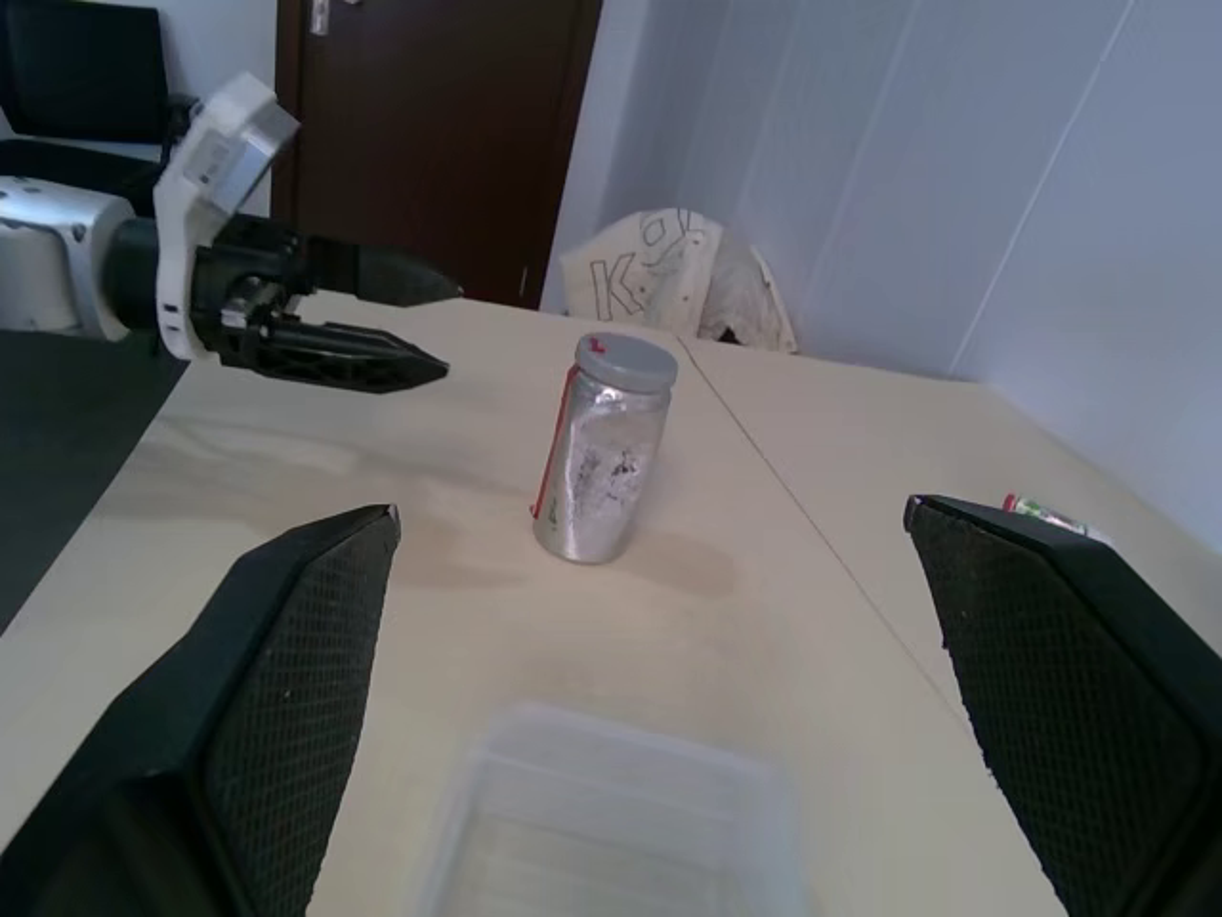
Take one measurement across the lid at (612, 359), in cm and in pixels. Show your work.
Real span ≈ 4.9 cm
Opposite edges: (576, 350), (676, 375)
Span in the image = sqrt((676 - 576)^2 + (375 - 350)^2) = 103 px
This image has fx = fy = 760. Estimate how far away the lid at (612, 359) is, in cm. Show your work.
Depth = focal length * real span / span in the image = 760 * 4.9 / 103 = 36.2 cm
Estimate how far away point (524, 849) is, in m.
0.244
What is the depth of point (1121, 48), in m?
0.766
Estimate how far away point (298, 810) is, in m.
0.067
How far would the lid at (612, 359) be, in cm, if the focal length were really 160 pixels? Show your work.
Depth = focal length * real span / span in the image = 160 * 4.9 / 103 = 7.6 cm
